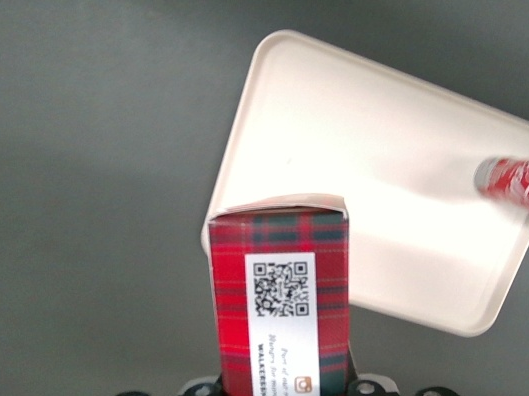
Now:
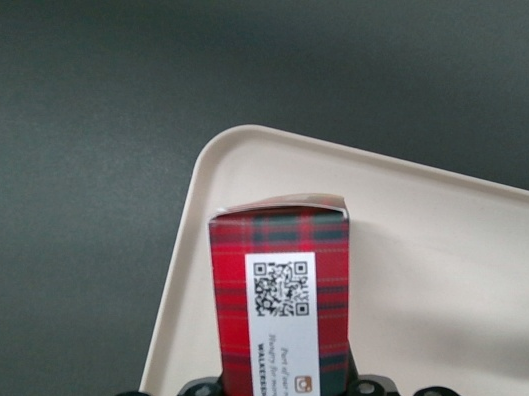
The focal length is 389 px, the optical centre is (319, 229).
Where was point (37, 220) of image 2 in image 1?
[156, 78]
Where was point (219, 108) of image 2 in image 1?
[266, 19]
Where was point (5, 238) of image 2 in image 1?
[138, 87]
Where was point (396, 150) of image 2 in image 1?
[369, 59]
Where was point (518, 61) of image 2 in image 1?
[453, 8]
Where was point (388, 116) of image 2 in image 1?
[367, 36]
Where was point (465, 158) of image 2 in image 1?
[409, 68]
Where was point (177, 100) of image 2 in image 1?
[241, 10]
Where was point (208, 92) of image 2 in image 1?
[260, 7]
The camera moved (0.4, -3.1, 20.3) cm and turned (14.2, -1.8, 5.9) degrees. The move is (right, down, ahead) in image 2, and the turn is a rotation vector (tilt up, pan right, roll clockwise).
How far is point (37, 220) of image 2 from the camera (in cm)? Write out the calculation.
Match in image 1: (156, 78)
Lens distortion: small
With the camera's turn undone = (156, 78) rotated by (-14.2, 1.8, -5.9) degrees = (170, 198)
Shift in x = 170 - 37 = 133 px
Pixels from centre = 170 - 319 = -149 px
Depth = (focal length * move right - pixels from centre * move ahead) / shift = (389 * 0.4 - (-149) * 20.3) / 133 = (155.6 - (-3024.7)) / 133 = 3180.3 / 133 = 23.9 cm
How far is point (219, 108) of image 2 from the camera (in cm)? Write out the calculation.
Match in image 1: (266, 19)
Lens distortion: small
With the camera's turn undone = (266, 19) rotated by (-14.2, 1.8, -5.9) degrees = (268, 136)
Shift in x = 268 - 219 = 49 px
Pixels from centre = 268 - 319 = -51 px
Depth = (focal length * move right - pixels from centre * move ahead) / shift = (389 * 0.4 - (-51) * 20.3) / 49 = (155.6 - (-1035.3)) / 49 = 1190.9 / 49 = 24.3 cm
